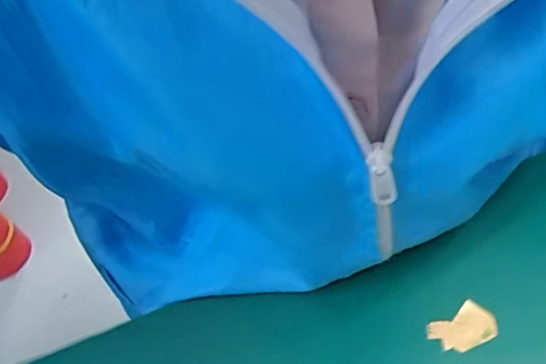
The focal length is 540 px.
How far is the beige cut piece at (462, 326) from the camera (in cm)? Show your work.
Endpoints: (440, 345), (492, 313)
Physical span ≈ 3.5 cm
Span in pixels = √((492 − 440)² + (345 − 313)²) = 61 px
Depth = focal length × physical span / span in pixels = 540 × 3.5 / 61 = 31.0 cm
